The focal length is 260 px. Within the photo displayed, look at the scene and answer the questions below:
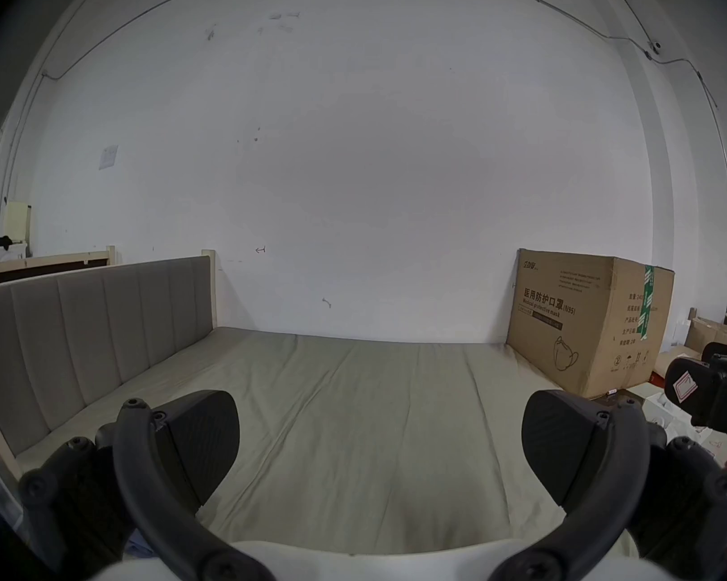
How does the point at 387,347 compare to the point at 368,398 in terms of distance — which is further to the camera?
the point at 387,347

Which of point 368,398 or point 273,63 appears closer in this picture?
point 368,398

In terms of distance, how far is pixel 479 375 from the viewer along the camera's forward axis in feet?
2.797

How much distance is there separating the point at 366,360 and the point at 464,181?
0.908 m

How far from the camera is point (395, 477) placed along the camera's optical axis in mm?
417

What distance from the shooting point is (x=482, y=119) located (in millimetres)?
989

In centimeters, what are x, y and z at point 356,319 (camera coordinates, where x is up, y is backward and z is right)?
(-13.5, -118.0, -3.3)

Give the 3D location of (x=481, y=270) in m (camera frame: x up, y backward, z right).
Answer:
(0.091, -1.132, 0.562)

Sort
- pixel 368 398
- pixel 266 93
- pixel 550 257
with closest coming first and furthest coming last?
pixel 368 398 → pixel 550 257 → pixel 266 93

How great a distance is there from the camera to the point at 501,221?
108.4 centimetres

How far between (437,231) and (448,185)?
0.752 ft

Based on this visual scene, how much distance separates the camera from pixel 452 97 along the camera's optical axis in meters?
0.975

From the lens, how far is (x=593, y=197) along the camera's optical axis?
3.315 ft

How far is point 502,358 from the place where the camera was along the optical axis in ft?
3.254

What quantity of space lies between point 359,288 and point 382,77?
1.063m

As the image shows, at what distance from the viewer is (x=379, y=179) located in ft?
3.509

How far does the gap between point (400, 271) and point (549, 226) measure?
836 mm

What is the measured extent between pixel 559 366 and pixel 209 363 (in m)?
1.285

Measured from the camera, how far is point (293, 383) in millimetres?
758

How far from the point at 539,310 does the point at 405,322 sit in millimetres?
614

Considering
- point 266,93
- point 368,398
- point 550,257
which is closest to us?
point 368,398

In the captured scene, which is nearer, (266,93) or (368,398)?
(368,398)

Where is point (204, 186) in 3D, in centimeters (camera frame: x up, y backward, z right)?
(51.7, -107.8, -82.5)
